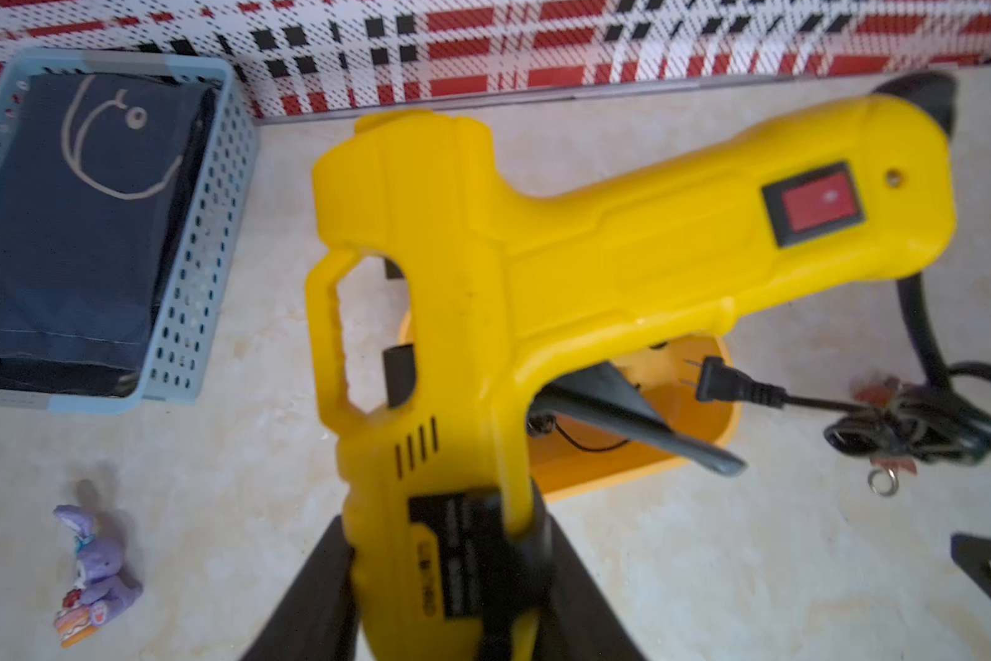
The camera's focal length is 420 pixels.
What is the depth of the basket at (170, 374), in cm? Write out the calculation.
Physical size ~ 29.3 cm
Edges: (24, 406), (107, 51)
Size in the image = sqrt((107 - 24)**2 + (406 - 51)**2) = 365 px
Distance = focal length * physical size / size in the image = 420 * 29.3 / 365 = 33.7 cm
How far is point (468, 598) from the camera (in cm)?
6.0
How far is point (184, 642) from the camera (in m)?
0.32
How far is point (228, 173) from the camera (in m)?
0.39
